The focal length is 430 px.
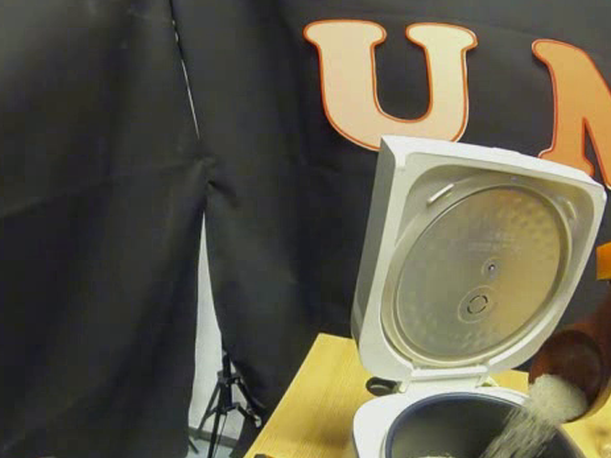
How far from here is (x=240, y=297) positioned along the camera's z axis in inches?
41.74

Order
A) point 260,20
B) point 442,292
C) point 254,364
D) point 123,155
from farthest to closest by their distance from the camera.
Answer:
1. point 254,364
2. point 260,20
3. point 123,155
4. point 442,292

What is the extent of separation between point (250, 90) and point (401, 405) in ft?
2.588

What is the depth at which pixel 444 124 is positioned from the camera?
2.503ft

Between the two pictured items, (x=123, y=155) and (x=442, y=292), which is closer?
(x=442, y=292)

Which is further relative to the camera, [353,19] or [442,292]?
[353,19]

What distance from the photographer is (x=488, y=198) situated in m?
0.327

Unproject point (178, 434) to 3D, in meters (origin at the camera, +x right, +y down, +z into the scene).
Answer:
(-0.368, 0.744, 1.148)

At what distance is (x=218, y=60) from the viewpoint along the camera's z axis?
895 mm

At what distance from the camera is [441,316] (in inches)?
14.78

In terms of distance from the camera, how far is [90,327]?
0.622 meters

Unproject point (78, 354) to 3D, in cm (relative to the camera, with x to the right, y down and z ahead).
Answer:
(-36.9, 23.4, 59.1)

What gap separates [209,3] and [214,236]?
65.9 centimetres

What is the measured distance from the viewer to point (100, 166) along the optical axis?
2.081 feet

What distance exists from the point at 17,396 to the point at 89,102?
54.5 cm

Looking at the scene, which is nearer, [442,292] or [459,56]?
[442,292]

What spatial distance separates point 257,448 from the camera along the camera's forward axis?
0.494 meters

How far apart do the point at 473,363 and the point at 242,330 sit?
78.5 cm

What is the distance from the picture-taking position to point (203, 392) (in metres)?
1.189

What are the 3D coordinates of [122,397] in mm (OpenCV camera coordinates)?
(-371, 403, 754)

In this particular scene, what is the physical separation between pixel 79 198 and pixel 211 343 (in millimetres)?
698

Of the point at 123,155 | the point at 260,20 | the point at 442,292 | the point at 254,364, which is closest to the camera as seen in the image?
the point at 442,292

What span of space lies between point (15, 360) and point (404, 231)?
1.736ft
